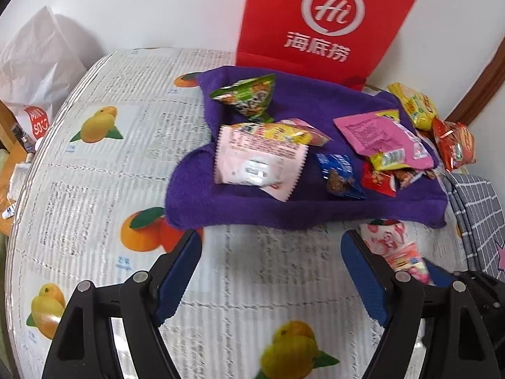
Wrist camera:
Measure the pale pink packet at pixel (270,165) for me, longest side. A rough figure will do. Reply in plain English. Somewhere around 79 mm.
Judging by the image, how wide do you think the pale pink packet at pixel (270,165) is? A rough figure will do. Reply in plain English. My estimate is 43 mm.
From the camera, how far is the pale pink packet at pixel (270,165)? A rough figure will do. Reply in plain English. Roughly 187 mm from the viewpoint.
